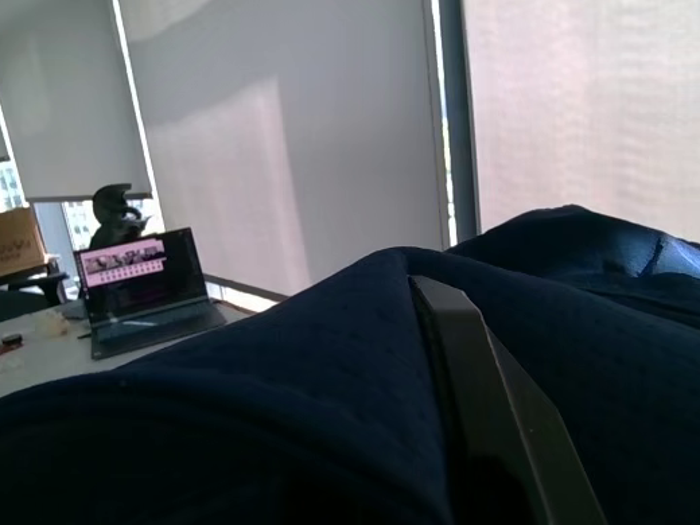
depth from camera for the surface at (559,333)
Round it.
4 inches

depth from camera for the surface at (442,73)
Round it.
36 inches

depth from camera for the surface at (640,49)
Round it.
28 inches

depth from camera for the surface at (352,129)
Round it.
44 inches

